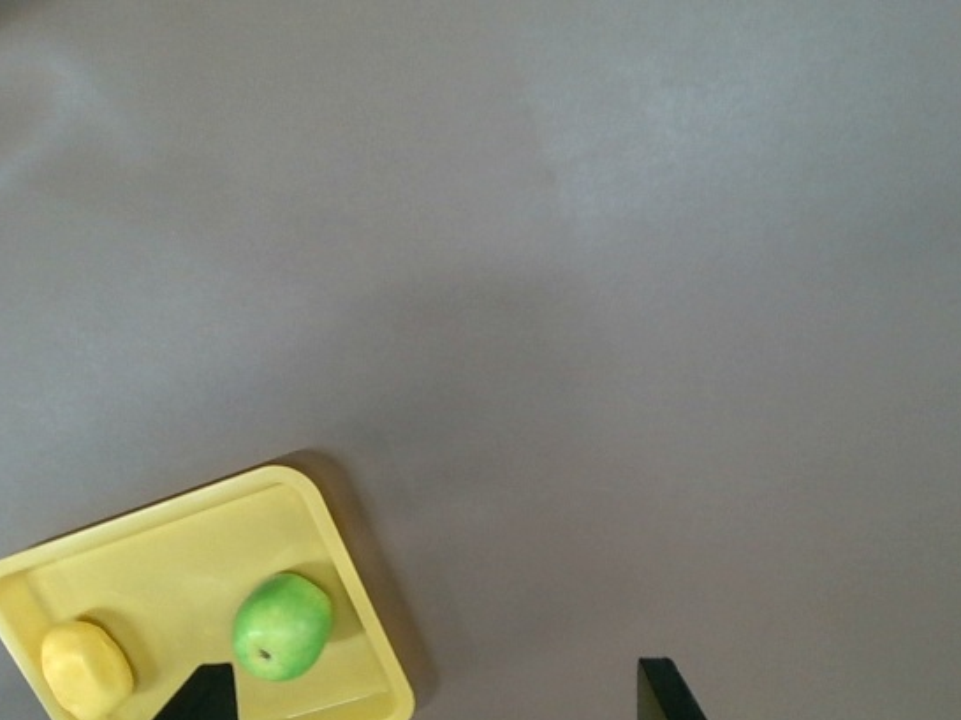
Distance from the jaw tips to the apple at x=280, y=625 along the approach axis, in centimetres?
35.6 cm
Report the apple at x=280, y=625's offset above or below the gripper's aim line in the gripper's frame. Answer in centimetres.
14.0 cm down
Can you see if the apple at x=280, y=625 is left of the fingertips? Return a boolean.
true
